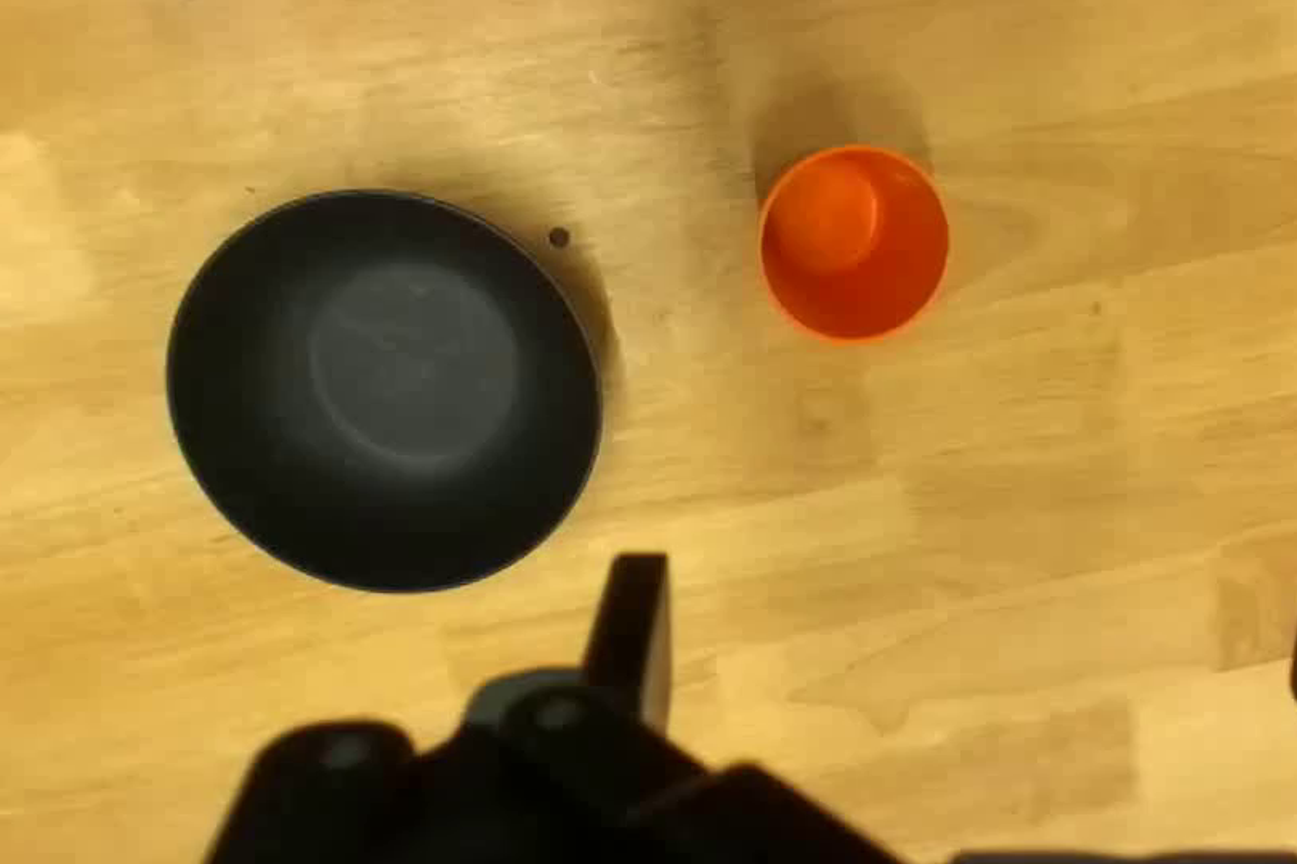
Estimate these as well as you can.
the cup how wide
approx. 8.5 centimetres
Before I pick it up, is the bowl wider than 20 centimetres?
no
